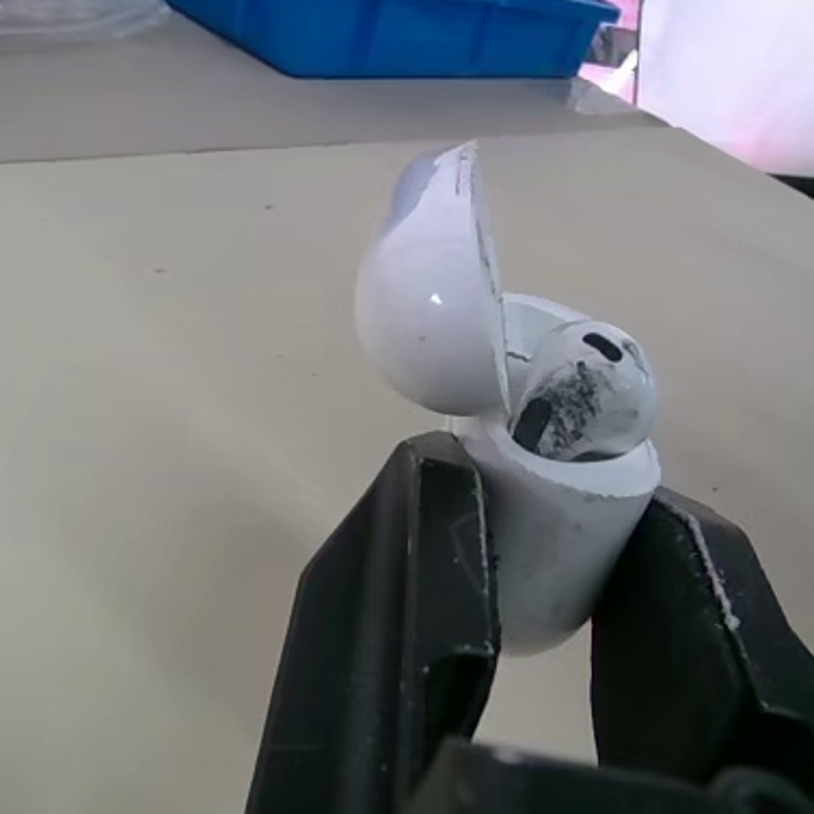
need width of the earbud near (588, 396)
Answer:
1.2 cm
What depth would a depth sensor at the camera report for the lid near (430, 314)?
Answer:
7.0 cm
Where along the depth axis is the earbud near (588, 396), counting from the camera?
Answer:
7.7 cm
